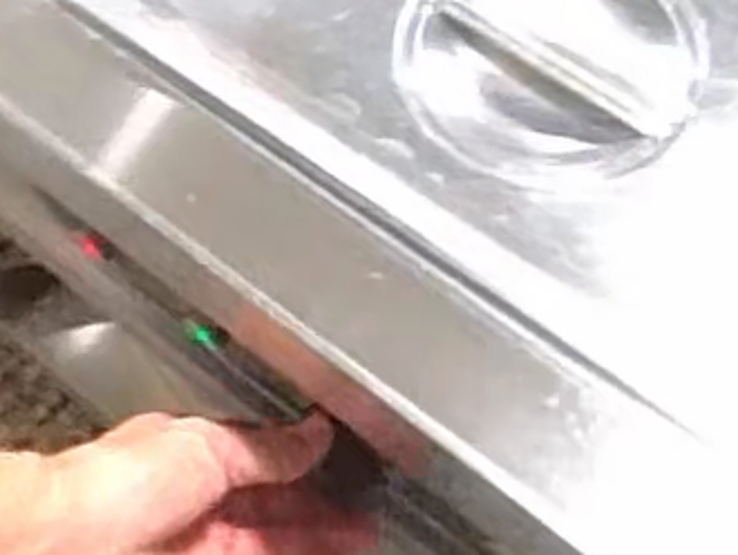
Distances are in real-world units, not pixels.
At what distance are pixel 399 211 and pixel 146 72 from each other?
4.01 inches

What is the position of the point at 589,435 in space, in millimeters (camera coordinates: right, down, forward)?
(65, 47, 417)

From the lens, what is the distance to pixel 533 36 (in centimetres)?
48.3

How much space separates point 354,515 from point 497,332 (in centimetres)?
14.4

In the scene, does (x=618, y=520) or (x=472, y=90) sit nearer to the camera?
(x=618, y=520)

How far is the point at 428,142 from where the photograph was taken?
46.8 cm

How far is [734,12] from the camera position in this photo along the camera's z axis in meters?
0.485

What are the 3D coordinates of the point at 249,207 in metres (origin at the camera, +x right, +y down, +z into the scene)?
(-0.039, -0.023, 0.452)

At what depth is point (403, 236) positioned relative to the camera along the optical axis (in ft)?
1.473

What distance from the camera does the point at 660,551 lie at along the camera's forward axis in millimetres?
398

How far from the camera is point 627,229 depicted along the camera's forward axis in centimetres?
45.2

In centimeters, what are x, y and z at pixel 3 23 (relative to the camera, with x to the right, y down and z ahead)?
(-13.2, -9.2, 49.6)

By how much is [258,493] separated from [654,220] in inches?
7.66

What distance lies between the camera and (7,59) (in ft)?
1.602

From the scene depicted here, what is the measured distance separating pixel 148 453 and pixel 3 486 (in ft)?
0.178

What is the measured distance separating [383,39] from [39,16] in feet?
0.406

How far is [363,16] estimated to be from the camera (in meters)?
0.487

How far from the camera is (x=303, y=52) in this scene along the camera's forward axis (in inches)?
18.92

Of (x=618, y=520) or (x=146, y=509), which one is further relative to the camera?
(x=146, y=509)

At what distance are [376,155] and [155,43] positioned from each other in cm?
8.8

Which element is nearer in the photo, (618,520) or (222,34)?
(618,520)
